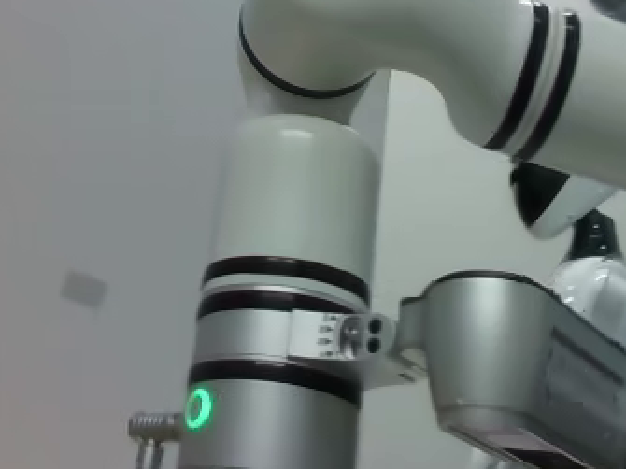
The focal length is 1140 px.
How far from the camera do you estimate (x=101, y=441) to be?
0.793 m

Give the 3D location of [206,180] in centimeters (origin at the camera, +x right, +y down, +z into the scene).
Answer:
(-7.6, -3.9, 81.0)

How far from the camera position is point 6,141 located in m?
0.818

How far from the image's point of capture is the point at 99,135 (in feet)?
2.678

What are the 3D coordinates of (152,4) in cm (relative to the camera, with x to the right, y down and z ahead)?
(-11.8, -16.9, 82.6)

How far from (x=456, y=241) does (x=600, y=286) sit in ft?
2.072

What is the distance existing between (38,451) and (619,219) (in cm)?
189.7

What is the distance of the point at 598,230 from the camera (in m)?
2.111

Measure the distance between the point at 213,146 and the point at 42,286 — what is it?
15.8 cm

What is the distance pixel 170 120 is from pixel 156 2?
8.9 cm

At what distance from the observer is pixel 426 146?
254.2 centimetres

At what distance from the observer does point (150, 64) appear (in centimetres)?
82.1

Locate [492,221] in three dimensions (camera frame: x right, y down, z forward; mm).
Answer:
(393, -29, 2513)

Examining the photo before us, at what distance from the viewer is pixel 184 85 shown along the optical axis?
818 mm

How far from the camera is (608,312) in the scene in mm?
1906

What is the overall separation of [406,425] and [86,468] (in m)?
1.744

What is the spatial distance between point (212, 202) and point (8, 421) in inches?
8.22

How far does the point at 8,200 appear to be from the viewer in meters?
0.814
